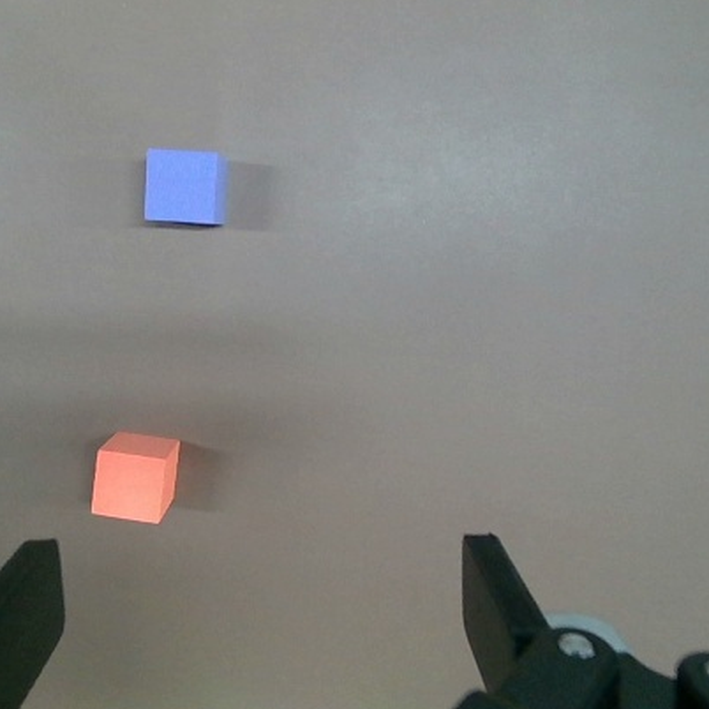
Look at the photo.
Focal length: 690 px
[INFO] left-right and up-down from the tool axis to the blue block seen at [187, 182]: left by 86 mm and up by 111 mm
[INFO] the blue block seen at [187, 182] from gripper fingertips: 449 mm
